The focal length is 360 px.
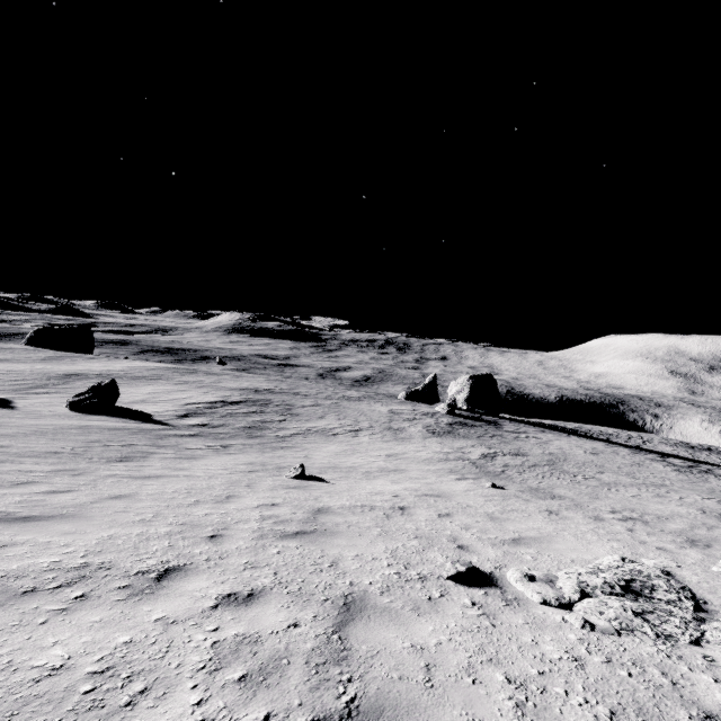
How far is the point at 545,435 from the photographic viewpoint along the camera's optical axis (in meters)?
35.1

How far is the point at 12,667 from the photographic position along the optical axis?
8.16 ft

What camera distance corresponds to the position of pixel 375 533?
6734 mm

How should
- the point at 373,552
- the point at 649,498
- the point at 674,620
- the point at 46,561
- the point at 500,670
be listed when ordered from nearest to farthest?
the point at 500,670 < the point at 674,620 < the point at 46,561 < the point at 373,552 < the point at 649,498

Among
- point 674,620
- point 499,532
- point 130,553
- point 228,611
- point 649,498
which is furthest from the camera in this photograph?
point 649,498

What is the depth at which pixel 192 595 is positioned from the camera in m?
3.73

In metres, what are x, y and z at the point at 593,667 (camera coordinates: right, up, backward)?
(2.01, -2.65, -3.12)

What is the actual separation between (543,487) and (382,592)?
11.9 meters

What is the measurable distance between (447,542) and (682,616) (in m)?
3.32

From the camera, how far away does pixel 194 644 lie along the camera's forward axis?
2.93 meters

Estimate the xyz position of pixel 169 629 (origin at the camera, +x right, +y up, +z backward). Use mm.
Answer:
(-1646, -2316, -3107)

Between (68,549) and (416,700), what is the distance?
15.0 ft

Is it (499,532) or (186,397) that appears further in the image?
(186,397)

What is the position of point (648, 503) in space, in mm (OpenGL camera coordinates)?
(9594, -4750, -12016)

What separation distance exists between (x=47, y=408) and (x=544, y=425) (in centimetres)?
5396

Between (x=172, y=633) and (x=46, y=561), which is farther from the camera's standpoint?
(x=46, y=561)

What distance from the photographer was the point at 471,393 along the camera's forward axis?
1970 inches

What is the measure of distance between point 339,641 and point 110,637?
6.14 ft

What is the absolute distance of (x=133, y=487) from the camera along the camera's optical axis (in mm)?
8297

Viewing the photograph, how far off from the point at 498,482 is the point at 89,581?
13.6 metres

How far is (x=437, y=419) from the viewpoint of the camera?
35.7 meters

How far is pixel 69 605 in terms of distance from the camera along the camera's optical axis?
3.32m

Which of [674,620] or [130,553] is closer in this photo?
[674,620]
